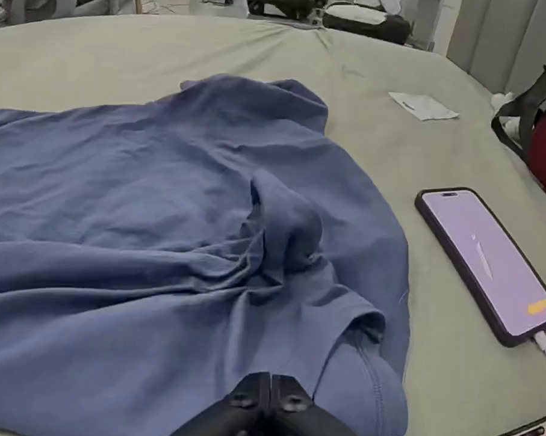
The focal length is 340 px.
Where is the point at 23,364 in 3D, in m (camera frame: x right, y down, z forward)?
(-0.128, 0.074, 0.134)

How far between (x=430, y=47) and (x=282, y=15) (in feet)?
4.92

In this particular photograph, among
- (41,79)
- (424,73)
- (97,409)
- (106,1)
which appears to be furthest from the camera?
(106,1)

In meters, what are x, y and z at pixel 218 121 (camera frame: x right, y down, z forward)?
(-0.053, -0.095, 0.323)

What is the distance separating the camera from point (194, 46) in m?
0.57

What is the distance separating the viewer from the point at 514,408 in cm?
15.9

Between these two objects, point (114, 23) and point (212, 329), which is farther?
point (114, 23)

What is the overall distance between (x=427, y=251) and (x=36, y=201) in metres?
0.31

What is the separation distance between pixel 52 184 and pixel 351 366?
255mm

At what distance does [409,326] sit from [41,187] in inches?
11.63

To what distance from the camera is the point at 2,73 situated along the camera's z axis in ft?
1.45

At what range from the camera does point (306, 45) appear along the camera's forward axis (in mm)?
648

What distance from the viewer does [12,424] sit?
0.392 feet

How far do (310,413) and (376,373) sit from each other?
8.4cm

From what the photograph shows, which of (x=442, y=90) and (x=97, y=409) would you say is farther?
(x=442, y=90)

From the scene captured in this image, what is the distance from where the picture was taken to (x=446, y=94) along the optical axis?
0.55 meters

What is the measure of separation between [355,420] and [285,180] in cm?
18.7

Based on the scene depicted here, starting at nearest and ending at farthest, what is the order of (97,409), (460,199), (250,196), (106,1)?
(97,409) → (250,196) → (460,199) → (106,1)

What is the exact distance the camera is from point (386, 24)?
2287 mm

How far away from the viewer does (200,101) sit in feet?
1.06

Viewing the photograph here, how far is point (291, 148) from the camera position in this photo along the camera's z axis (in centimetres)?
29.6

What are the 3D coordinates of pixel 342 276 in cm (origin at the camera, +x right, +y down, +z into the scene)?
(4.3, 3.6, 20.6)

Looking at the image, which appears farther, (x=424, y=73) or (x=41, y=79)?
(x=424, y=73)
